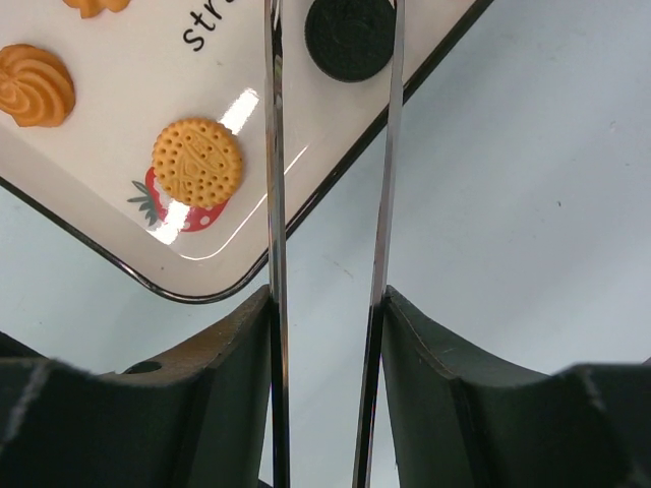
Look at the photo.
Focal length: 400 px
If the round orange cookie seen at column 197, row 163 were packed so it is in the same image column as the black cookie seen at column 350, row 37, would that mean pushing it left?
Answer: No.
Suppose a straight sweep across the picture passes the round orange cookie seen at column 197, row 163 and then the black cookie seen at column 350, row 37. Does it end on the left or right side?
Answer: Right.
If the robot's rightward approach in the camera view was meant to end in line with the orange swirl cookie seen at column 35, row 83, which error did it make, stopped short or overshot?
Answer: Overshot.
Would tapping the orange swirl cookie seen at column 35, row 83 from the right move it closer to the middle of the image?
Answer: No.
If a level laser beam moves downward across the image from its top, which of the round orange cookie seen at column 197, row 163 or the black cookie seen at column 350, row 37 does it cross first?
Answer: The black cookie.
